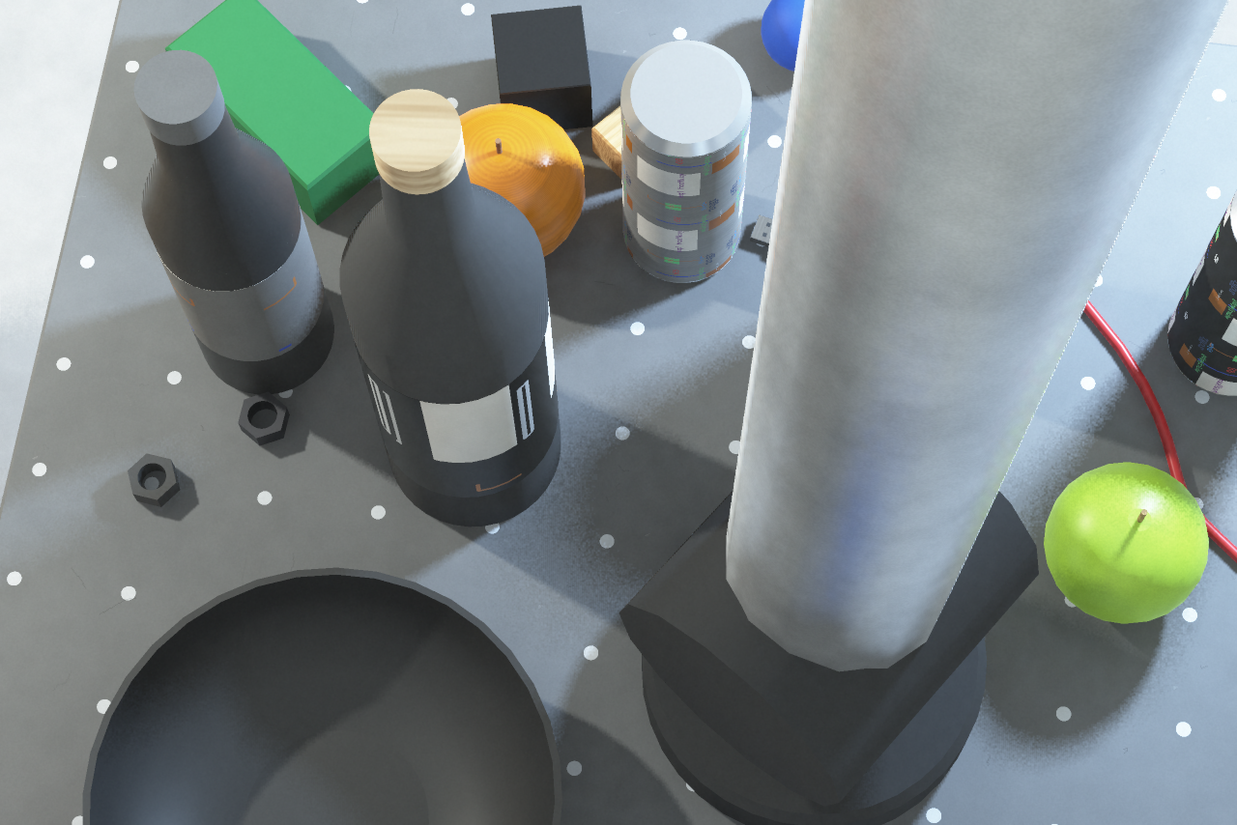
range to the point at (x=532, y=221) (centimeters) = 106.4
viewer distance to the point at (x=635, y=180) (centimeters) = 103.1
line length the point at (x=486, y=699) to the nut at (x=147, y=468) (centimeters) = 18.6
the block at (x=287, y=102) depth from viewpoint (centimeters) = 110.1
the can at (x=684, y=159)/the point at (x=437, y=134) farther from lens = can at (x=684, y=159)
